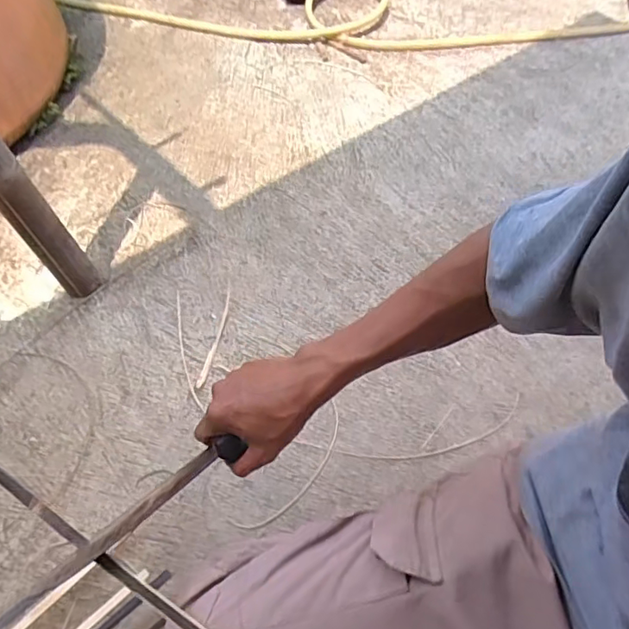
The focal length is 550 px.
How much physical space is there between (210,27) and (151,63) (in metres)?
0.18

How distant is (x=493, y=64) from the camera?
1220mm

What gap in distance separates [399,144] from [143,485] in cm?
78.8

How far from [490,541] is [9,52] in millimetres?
1131

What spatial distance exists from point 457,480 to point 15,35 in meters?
1.10

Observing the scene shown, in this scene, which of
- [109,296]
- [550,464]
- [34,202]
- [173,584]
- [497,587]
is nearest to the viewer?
[497,587]

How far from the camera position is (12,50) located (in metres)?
1.03

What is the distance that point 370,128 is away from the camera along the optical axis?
1142mm

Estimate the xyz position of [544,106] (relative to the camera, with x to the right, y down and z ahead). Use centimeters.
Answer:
(49.0, -44.2, 114.5)

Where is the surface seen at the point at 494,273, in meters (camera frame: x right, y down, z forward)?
(0.132, -0.030, 0.398)

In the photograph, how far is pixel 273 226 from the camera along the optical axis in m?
1.00

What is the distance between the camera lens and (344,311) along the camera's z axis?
0.91 meters

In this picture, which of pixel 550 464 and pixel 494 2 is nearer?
pixel 550 464

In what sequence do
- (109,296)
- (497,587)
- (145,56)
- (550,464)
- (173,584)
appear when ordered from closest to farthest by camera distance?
(497,587) → (550,464) → (173,584) → (109,296) → (145,56)

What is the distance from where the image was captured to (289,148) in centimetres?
111.1

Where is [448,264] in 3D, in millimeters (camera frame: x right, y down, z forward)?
(107, -40, 434)

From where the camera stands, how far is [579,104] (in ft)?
3.77

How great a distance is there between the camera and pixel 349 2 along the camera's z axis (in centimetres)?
135.8

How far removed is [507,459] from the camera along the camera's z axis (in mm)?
522

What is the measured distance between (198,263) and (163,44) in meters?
0.64

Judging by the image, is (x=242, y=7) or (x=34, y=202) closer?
(x=34, y=202)

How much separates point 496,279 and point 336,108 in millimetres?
888
